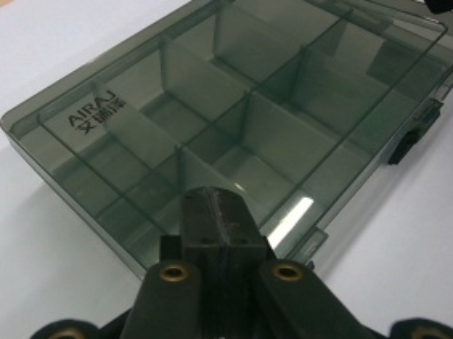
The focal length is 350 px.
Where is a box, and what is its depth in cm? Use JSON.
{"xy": [225, 105], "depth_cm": 19.3}
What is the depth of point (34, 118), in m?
0.169
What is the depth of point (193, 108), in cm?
21.7
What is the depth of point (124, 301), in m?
0.161
